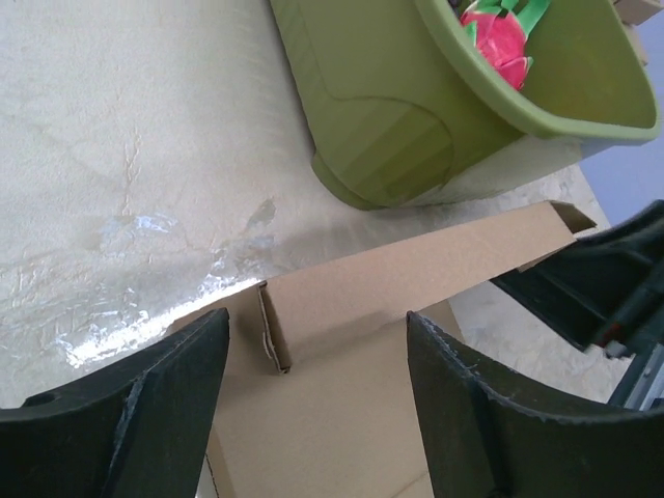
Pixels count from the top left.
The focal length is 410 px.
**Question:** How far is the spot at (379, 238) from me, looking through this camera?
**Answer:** Looks like 35.2 cm.

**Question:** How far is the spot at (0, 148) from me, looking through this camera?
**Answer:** Looks like 22.2 cm.

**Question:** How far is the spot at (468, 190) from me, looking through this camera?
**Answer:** Looks like 33.8 cm.

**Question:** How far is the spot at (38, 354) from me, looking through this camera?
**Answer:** Looks like 20.3 cm.

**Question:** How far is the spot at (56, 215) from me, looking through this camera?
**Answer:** Looks like 22.6 cm.

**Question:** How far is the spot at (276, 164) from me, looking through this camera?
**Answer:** Looks like 31.8 cm.

